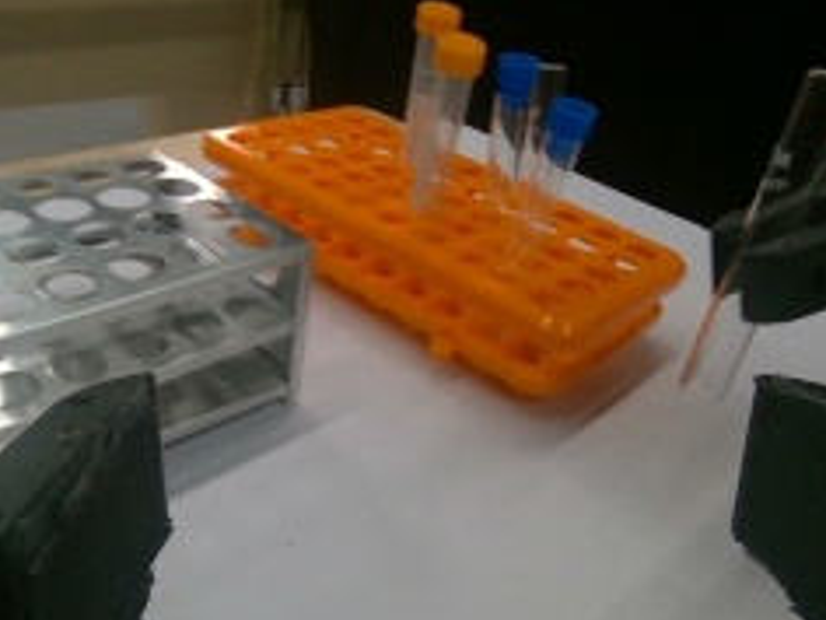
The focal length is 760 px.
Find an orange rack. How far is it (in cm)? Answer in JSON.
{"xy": [530, 313], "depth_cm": 31.4}
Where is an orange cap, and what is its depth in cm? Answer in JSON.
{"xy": [460, 47], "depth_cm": 31.6}
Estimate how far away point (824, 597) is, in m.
0.084
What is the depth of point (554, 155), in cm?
28.7
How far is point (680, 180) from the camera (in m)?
1.155
